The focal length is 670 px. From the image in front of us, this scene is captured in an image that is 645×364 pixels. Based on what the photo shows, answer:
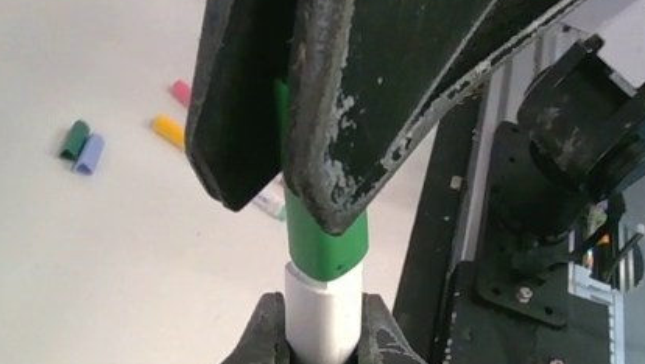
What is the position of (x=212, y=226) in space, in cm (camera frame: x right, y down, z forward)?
(-7.4, 3.0, 45.2)

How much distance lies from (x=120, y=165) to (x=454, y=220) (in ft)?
0.820

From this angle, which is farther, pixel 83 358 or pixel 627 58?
pixel 627 58

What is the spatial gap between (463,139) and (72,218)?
12.86 inches

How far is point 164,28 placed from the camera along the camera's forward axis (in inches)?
22.64

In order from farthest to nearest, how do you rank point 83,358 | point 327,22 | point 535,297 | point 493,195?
point 493,195 → point 535,297 → point 83,358 → point 327,22

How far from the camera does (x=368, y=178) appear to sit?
0.094m

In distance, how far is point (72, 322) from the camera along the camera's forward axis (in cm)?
38.3

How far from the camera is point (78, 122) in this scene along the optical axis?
471 millimetres

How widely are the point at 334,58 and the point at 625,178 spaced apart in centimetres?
38.8

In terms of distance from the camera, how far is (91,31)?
1.798ft

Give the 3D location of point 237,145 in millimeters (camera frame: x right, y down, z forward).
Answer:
(-12, -5, 94)

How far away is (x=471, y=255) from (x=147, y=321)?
233mm

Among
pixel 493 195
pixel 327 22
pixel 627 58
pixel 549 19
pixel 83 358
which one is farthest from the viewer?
pixel 493 195

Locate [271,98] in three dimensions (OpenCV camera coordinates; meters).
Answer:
(-0.007, -0.012, 0.095)

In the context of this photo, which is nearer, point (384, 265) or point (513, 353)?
point (513, 353)

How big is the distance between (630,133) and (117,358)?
13.15 inches

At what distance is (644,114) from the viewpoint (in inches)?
15.88

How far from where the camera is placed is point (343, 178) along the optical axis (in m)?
0.089

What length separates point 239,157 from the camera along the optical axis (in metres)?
0.094

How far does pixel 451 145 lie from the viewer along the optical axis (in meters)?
0.573

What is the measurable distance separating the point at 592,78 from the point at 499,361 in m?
0.192
